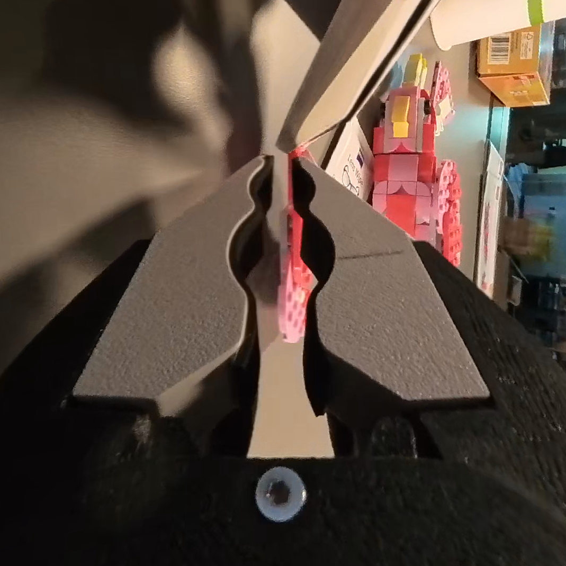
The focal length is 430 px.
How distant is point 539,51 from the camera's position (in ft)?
1.361

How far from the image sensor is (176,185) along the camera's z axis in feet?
0.441

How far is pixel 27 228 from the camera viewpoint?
10.1 cm

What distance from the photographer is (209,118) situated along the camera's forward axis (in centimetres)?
14.0

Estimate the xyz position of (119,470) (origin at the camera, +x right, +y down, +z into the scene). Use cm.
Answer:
(-2.0, 2.2, 5.8)

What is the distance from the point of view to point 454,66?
37.8 cm

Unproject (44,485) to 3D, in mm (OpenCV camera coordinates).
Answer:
(-30, 24, 61)

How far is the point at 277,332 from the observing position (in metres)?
0.198

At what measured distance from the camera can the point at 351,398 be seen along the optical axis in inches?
2.94

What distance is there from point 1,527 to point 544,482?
67 millimetres

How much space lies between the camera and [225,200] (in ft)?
0.352

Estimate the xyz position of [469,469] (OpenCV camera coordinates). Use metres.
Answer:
(0.024, 0.023, 0.062)

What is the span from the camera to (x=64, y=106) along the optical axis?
0.328ft
